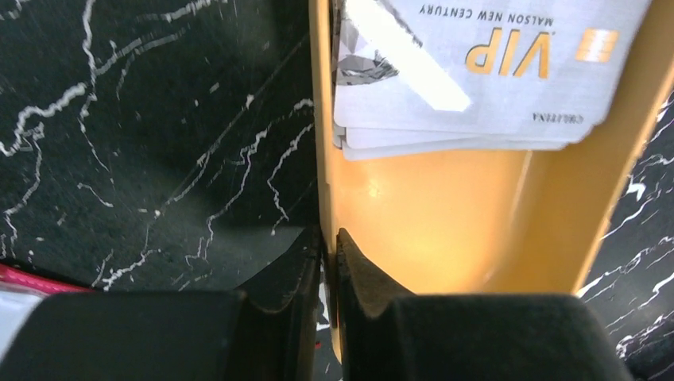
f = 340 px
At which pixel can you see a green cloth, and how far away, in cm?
I can't find the green cloth in this picture.

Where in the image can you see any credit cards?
(478, 71)

